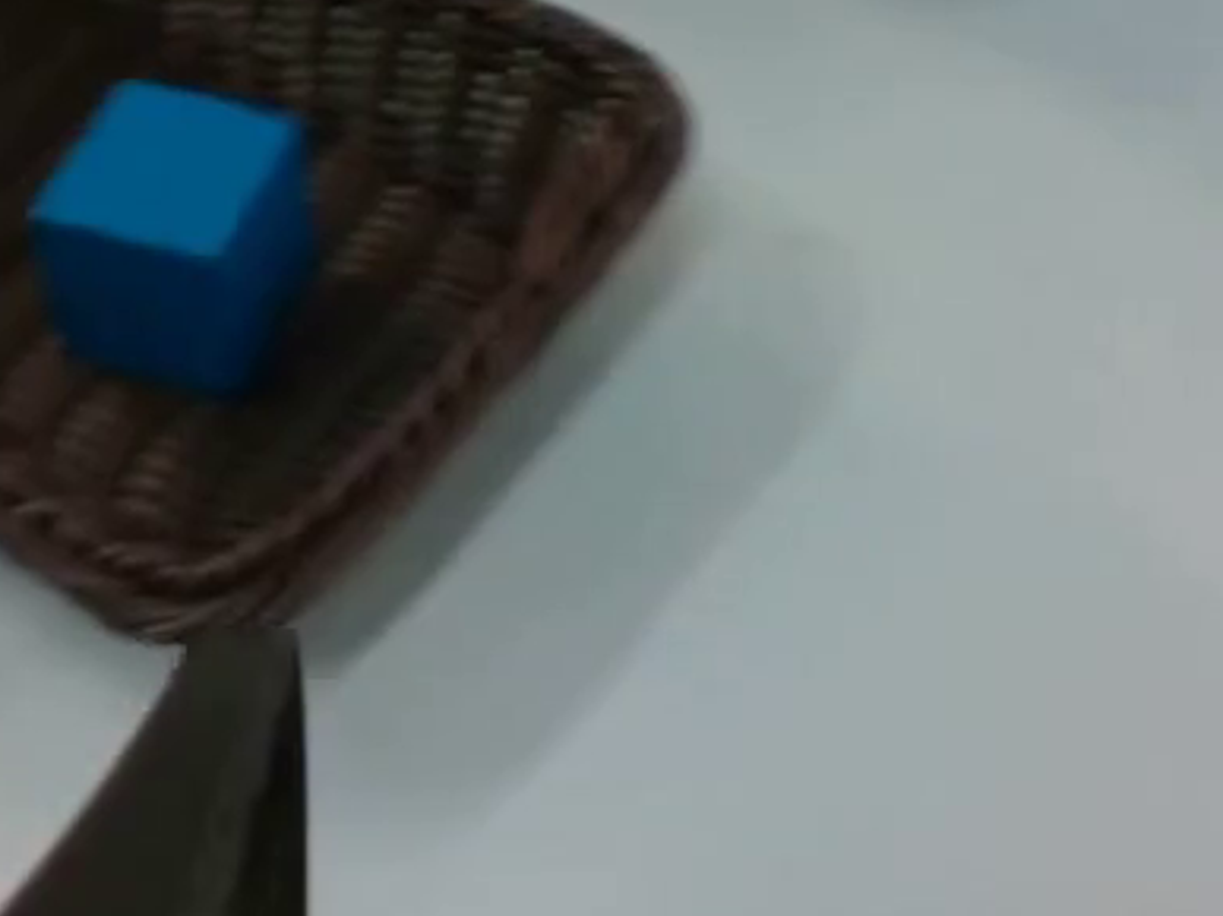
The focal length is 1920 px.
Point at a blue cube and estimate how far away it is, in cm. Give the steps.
Position in the image: (175, 251)
Endpoints: (139, 375), (206, 95)
Apparent span = sqrt((206 - 139)**2 + (375 - 95)**2) = 288 px
True span ~ 7.0 cm
Depth = focal length * true span / apparent span = 1920 * 7.0 / 288 = 46.7 cm
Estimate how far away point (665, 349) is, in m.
0.491
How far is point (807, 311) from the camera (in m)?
0.498
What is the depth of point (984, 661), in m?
0.430
